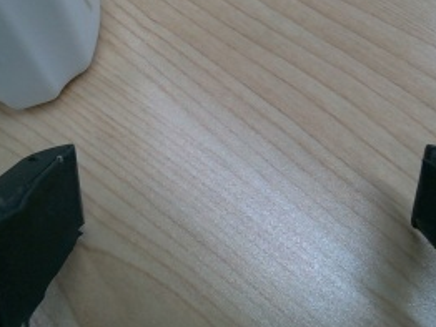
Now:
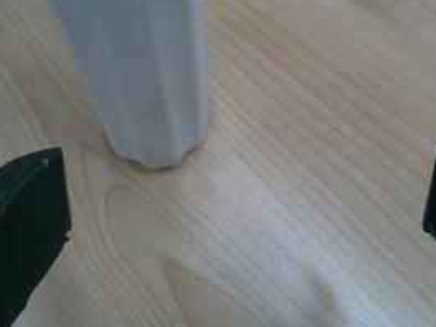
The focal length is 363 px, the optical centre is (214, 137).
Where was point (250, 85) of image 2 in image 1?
out of view
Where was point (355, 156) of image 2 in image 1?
[303, 60]
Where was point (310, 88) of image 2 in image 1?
out of view
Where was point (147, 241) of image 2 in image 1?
hidden
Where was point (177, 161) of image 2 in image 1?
[55, 95]
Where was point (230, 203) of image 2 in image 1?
[135, 141]
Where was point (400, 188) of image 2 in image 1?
[365, 93]
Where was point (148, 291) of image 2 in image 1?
hidden
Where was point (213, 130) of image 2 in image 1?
[110, 49]
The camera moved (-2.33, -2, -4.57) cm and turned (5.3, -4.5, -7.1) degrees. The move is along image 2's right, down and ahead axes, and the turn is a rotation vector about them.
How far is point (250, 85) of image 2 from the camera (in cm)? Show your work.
Match in image 1: out of view, so can't triangulate
Depth by eye ≈ 19.6 cm
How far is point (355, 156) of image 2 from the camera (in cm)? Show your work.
Match in image 1: (303, 60)
Lens distortion: small
Corrected for the turn = (303, 60) rotated by (-5.3, 4.5, 7.1) degrees = (339, 106)
Parallax in y = 106 - 156 = -50 px
Pixels from centre = 106 - 137 = -31 px
Depth = (focal length * move down - pixels from centre * move ahead) / parallax = (363 * (-2) - (-31) * (-4.57)) / (-50) = (-726 - 141.67) / (-50) = -867.67 / (-50) = 17.4 cm
